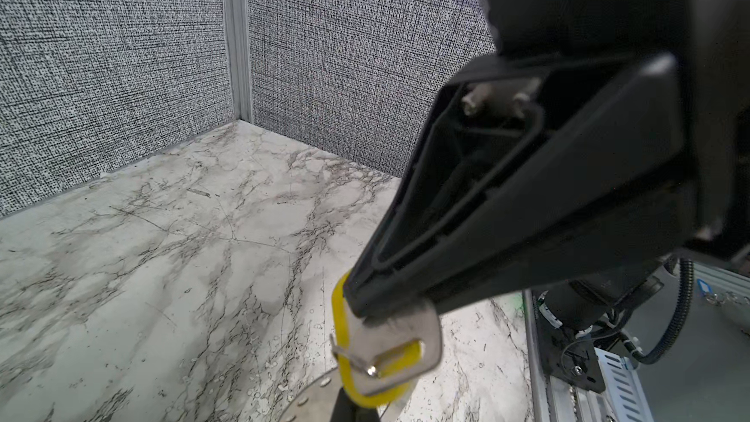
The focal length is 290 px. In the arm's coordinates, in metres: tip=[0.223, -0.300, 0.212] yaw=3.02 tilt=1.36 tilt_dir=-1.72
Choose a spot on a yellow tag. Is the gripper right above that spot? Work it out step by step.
Yellow tag: pixel (407, 357)
Spot straight below the gripper: (349, 405)
Gap right in the image ≈ 0.009 m
Gap up in the image ≈ -0.004 m
Image right, in the arm's axes = (cos(yaw), sin(yaw)) = (cos(3.02), sin(3.02)) = (-0.993, 0.121)
Image up, in the arm's axes = (-sin(yaw), cos(yaw)) = (-0.121, -0.993)
Move = gap right * image right + gap up * image up = 0.009 * (-0.993, 0.121) + (-0.004) * (-0.121, -0.993) = (-0.008, 0.005) m
Goal = tip + move = (0.223, -0.300) + (-0.008, 0.005) = (0.215, -0.295) m
Length of the move = sqrt((-0.008)^2 + 0.005^2) = 0.009 m
Lined up (within 0.02 m)? 0.009 < 0.02, so yes
